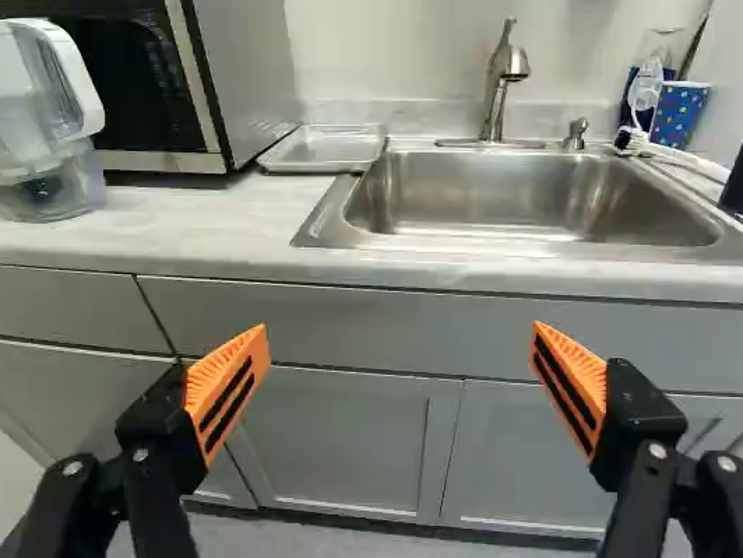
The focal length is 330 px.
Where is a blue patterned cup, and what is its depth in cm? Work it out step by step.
Position in the image: (679, 113)
Opposite edges: (655, 105), (699, 119)
Size in the image = sqrt((699 - 655)^2 + (119 - 105)^2) = 46 px
Physical size: about 8.8 cm
Depth = focal length * physical size / size in the image = 330 * 8.8 / 46 = 63.1 cm
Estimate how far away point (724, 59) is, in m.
0.62
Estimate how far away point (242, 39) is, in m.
0.54
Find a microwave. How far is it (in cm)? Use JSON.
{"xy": [238, 55], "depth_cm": 53.1}
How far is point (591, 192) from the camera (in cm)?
75.0
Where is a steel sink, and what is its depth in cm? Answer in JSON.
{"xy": [538, 196], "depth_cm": 78.8}
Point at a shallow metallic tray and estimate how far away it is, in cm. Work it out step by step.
Position in the image: (327, 148)
Opposite edges: (271, 149), (383, 149)
Size in the image = 383 - 271 = 112 px
Physical size: about 23.6 cm
Depth = focal length * physical size / size in the image = 330 * 23.6 / 112 = 69.5 cm
